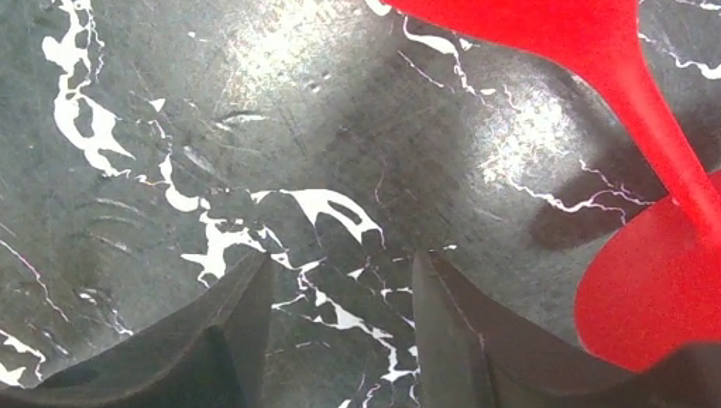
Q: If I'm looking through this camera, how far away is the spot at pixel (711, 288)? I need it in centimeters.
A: 12.2 cm
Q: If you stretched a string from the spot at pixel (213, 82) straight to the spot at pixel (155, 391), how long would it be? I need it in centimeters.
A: 11.4 cm
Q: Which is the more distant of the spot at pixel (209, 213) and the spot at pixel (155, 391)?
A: The spot at pixel (209, 213)
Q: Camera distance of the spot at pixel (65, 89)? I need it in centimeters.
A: 17.3 cm
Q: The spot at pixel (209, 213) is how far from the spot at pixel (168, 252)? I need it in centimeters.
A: 1.9 cm
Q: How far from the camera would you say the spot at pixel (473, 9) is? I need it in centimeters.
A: 11.4 cm
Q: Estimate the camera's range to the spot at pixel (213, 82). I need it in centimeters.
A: 16.9 cm
